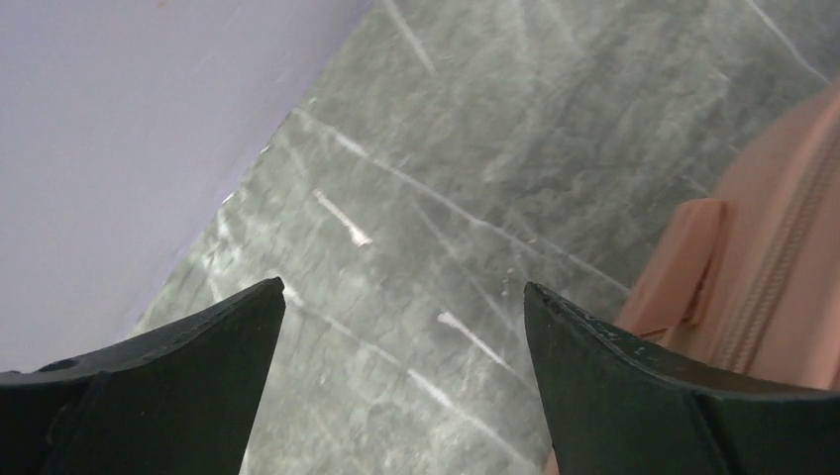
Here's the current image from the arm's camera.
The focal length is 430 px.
What's the straight-line gap from fingertip to the luggage located at (757, 237)?
Options: 11.0 cm | 17.7 cm | 6.9 cm
-> 11.0 cm
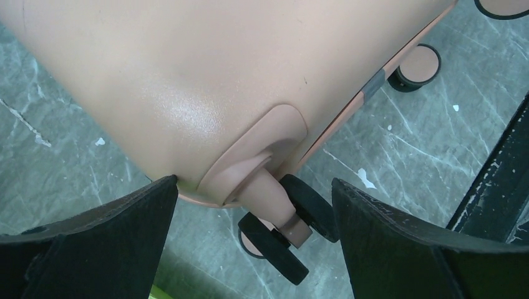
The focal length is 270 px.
What's the straight-line gap from fingertip to the double dark wheel located at (314, 212)?
Options: 9.2 cm | 4.4 cm
-> 4.4 cm
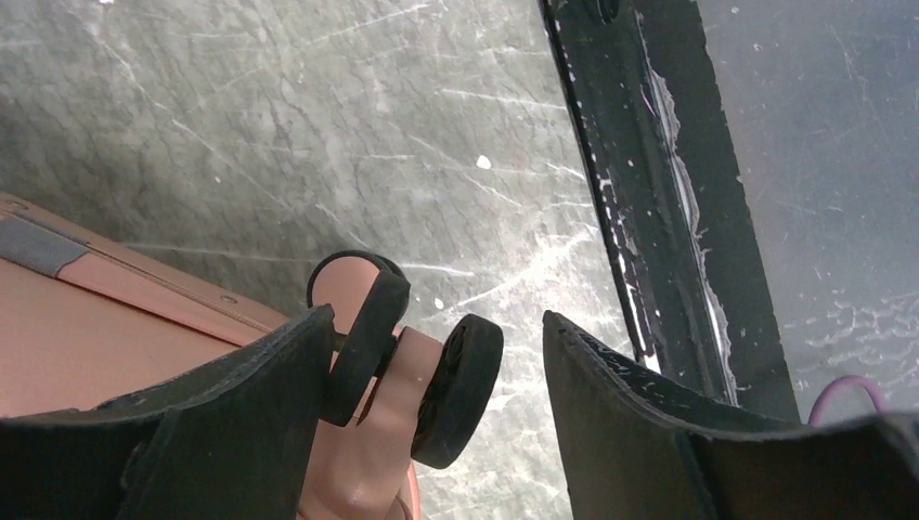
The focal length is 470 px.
What's the straight-line gap from fingertip to the double dark wheel?
Options: 4.7 cm | 2.7 cm
-> 2.7 cm
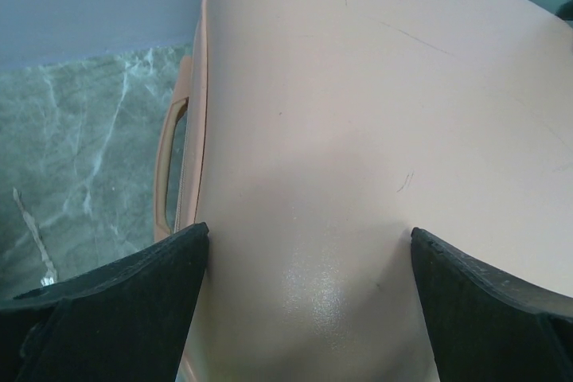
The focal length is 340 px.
What's the straight-line gap from fingertip to the luggage located at (392, 115)?
Options: 5.1 cm | 7.8 cm
-> 7.8 cm
